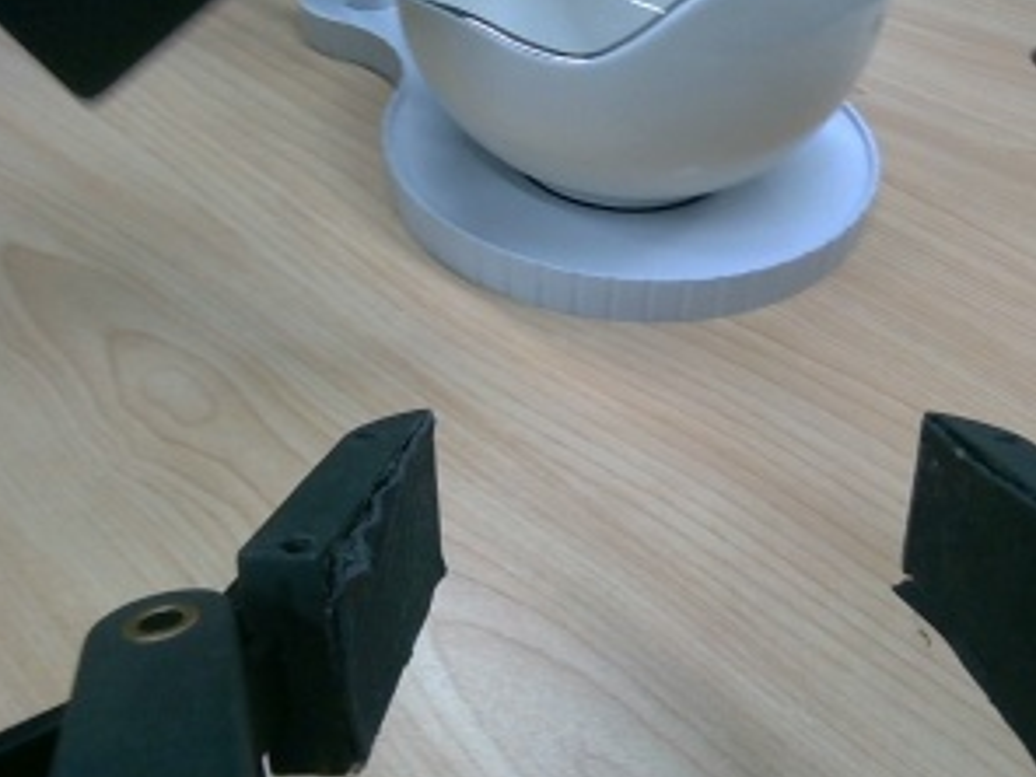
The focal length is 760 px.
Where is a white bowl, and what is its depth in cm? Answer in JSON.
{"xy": [638, 96], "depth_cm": 17.4}
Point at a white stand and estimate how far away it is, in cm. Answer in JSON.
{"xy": [698, 260], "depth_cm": 21.5}
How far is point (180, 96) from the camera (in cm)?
28.2
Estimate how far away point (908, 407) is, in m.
0.201
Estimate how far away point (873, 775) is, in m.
0.140
